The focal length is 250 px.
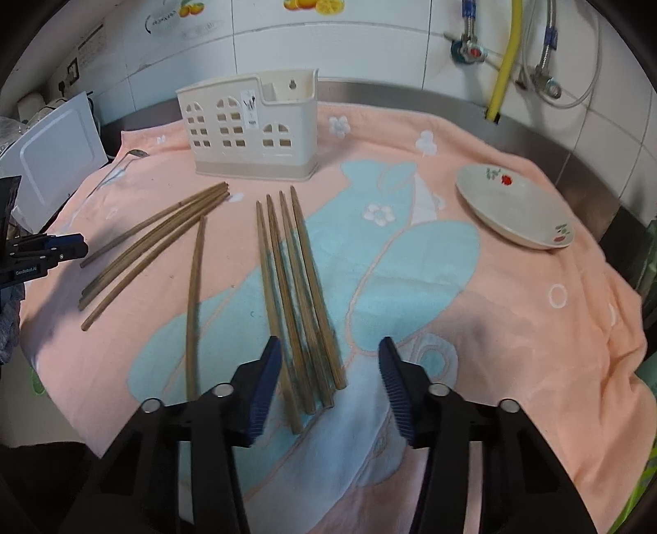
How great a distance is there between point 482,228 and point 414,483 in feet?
0.877

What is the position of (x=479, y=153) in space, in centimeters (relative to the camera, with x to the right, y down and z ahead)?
(23.9, -19.8, 30.9)

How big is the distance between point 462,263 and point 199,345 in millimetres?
241

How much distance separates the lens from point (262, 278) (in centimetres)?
20.9

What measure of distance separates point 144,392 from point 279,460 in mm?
114

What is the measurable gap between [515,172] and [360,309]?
13.76 inches

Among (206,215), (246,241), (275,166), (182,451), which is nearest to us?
(182,451)

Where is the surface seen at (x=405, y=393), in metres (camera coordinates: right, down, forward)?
(0.026, 0.039, 0.077)

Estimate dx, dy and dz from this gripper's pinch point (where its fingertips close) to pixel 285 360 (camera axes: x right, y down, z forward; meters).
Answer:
(-0.030, 0.018, 0.034)

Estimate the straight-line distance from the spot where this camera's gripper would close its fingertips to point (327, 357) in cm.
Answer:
3.8

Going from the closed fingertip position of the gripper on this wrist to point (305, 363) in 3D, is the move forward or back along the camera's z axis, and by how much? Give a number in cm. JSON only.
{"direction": "forward", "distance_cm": 3.3}

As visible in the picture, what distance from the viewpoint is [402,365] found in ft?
0.301

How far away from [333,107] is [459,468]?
17.31 inches

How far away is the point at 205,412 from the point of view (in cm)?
6.2

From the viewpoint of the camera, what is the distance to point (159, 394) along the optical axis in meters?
0.142

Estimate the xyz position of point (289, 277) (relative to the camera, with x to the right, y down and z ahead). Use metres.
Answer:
(-0.032, -0.001, 0.209)

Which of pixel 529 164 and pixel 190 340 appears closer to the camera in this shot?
pixel 190 340

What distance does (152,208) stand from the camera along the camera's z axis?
11.13 inches

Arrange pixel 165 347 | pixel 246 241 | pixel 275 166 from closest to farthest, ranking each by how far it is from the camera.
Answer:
pixel 165 347 < pixel 246 241 < pixel 275 166

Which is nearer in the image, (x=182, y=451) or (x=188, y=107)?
(x=182, y=451)

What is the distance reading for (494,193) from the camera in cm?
29.1

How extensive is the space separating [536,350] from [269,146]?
35.3cm

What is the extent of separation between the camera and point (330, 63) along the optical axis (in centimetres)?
30.1

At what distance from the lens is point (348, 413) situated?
14.2 cm

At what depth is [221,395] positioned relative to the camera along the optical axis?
0.071m

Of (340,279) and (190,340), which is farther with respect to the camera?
(340,279)

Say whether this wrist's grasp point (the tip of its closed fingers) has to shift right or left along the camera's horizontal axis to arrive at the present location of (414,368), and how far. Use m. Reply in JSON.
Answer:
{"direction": "right", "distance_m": 0.032}
